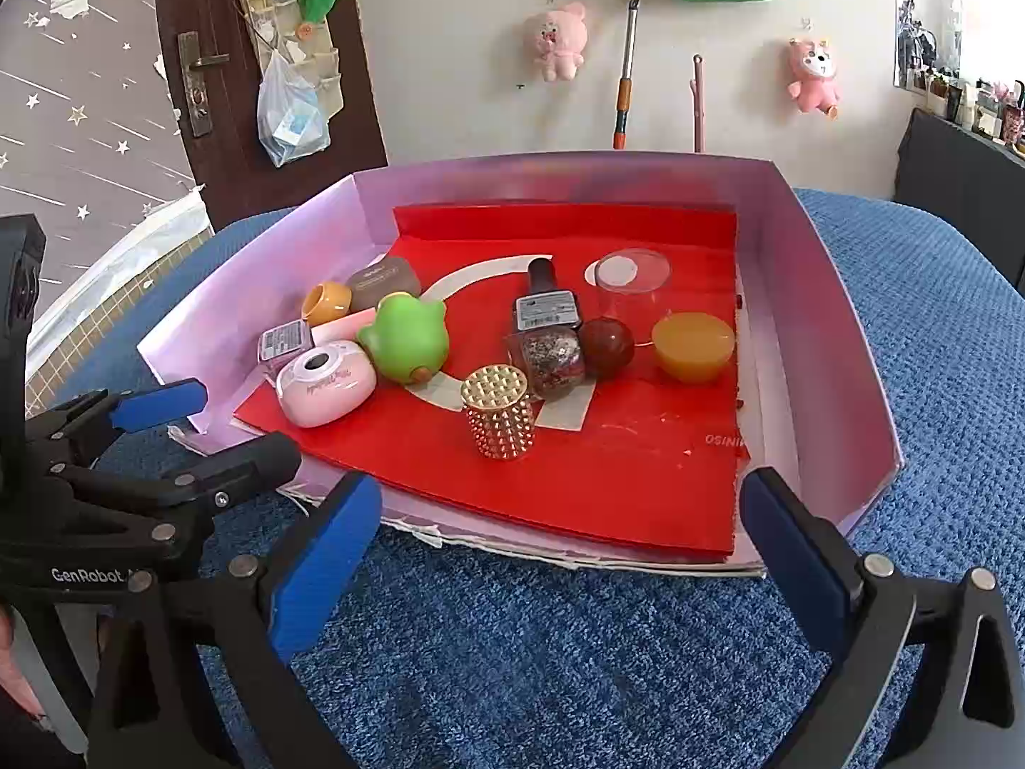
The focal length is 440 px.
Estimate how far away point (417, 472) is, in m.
0.169
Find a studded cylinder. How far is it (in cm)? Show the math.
Pixel: (495, 398)
Edge pixels: (490, 366), (507, 459)
Apparent span = sqrt((507 - 490)^2 + (459 - 366)^2) = 95 px
Real span: about 3.7 cm
Depth = focal length * real span / apparent span = 440 * 3.7 / 95 = 17.1 cm
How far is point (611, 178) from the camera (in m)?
0.267
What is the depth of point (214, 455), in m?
0.103
